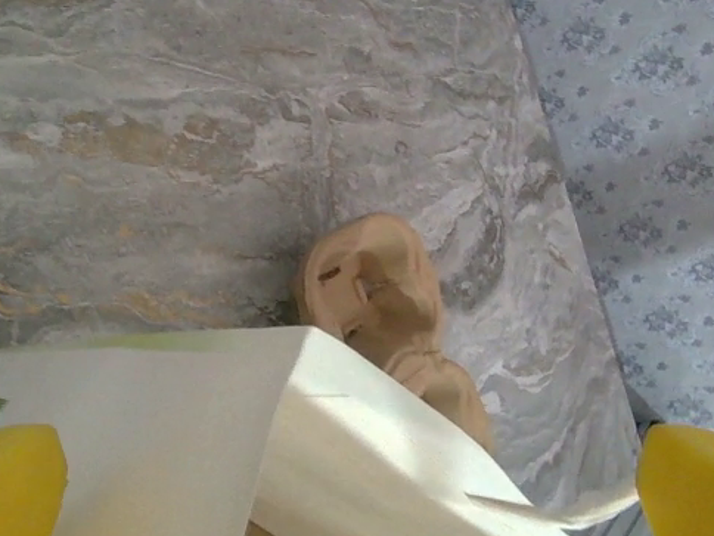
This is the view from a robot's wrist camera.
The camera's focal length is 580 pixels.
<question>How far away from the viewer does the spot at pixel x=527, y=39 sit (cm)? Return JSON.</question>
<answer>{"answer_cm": 68.0}</answer>
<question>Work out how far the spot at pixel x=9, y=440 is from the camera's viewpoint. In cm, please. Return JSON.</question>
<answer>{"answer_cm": 8.2}</answer>
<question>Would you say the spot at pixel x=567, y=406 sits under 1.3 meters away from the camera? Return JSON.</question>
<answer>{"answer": true}</answer>
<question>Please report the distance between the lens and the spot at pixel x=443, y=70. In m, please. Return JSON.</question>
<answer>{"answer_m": 0.517}</answer>
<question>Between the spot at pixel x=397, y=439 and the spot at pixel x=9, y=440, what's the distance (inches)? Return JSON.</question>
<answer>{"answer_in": 2.6}</answer>
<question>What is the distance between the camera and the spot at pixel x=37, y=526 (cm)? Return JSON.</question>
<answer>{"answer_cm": 8.8}</answer>
